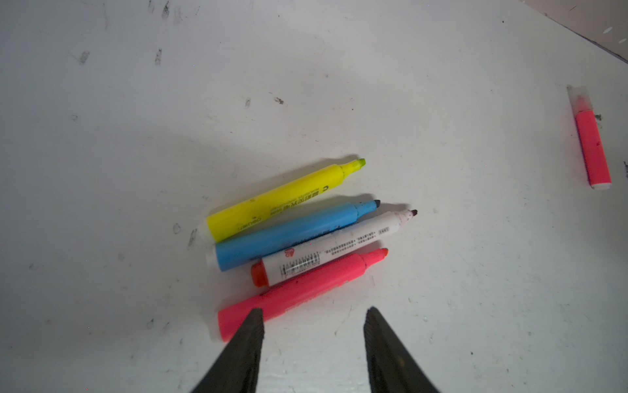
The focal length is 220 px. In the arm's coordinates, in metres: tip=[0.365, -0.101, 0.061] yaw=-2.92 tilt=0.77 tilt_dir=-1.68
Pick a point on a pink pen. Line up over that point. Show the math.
Pink pen: at (299, 290)
Going straight down, the gripper lands at: (290, 301)
Gap right in the picture ≈ 0.005 m
Gap up in the picture ≈ 0.006 m
Picture right, in the arm's axes = (cos(yaw), sin(yaw)) = (cos(-2.92), sin(-2.92)) = (-0.976, -0.220)
Picture up, in the arm's axes = (-sin(yaw), cos(yaw)) = (0.220, -0.976)
Move = gap right * picture right + gap up * picture up = 0.005 * (-0.976, -0.220) + 0.006 * (0.220, -0.976) = (-0.004, -0.007) m
New position = tip + move = (0.365, -0.101) + (-0.004, -0.007) = (0.361, -0.108) m
Length of the move = sqrt((-0.004)^2 + (-0.007)^2) = 0.008 m
Lined up already (within 0.02 m)? 0.008 < 0.02, so yes
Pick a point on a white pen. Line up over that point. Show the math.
White pen: at (299, 258)
Going straight down, the gripper lands at: (290, 301)
Gap right in the picture ≈ 0.004 m
Gap up in the picture ≈ 0.023 m
Picture right, in the arm's axes = (cos(yaw), sin(yaw)) = (cos(-2.92), sin(-2.92)) = (-0.976, -0.220)
Picture up, in the arm's axes = (-sin(yaw), cos(yaw)) = (0.220, -0.976)
Move = gap right * picture right + gap up * picture up = 0.004 * (-0.976, -0.220) + 0.023 * (0.220, -0.976) = (0.001, -0.023) m
New position = tip + move = (0.365, -0.101) + (0.001, -0.023) = (0.366, -0.124) m
Length of the move = sqrt(0.001^2 + (-0.023)^2) = 0.023 m
Lined up already (within 0.02 m)? 0.023 >= 0.02, so no
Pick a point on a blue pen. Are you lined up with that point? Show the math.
Blue pen: at (234, 251)
Going straight down, the gripper lands at: (290, 301)
Gap right in the picture ≈ -0.034 m
Gap up in the picture ≈ 0.027 m
Picture right, in the arm's axes = (cos(yaw), sin(yaw)) = (cos(-2.92), sin(-2.92)) = (-0.976, -0.220)
Picture up, in the arm's axes = (-sin(yaw), cos(yaw)) = (0.220, -0.976)
Move = gap right * picture right + gap up * picture up = -0.034 * (-0.976, -0.220) + 0.027 * (0.220, -0.976) = (0.039, -0.019) m
New position = tip + move = (0.365, -0.101) + (0.039, -0.019) = (0.404, -0.120) m
Length of the move = sqrt(0.039^2 + (-0.019)^2) = 0.043 m
Lined up (within 0.02 m)? 0.043 >= 0.02, so no
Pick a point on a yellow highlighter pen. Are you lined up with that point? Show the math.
Yellow highlighter pen: at (238, 217)
Going straight down, the gripper lands at: (290, 301)
Gap right in the picture ≈ -0.033 m
Gap up in the picture ≈ 0.045 m
Picture right, in the arm's axes = (cos(yaw), sin(yaw)) = (cos(-2.92), sin(-2.92)) = (-0.976, -0.220)
Picture up, in the arm's axes = (-sin(yaw), cos(yaw)) = (0.220, -0.976)
Move = gap right * picture right + gap up * picture up = -0.033 * (-0.976, -0.220) + 0.045 * (0.220, -0.976) = (0.042, -0.037) m
New position = tip + move = (0.365, -0.101) + (0.042, -0.037) = (0.407, -0.138) m
Length of the move = sqrt(0.042^2 + (-0.037)^2) = 0.056 m
Lined up (within 0.02 m)? 0.056 >= 0.02, so no
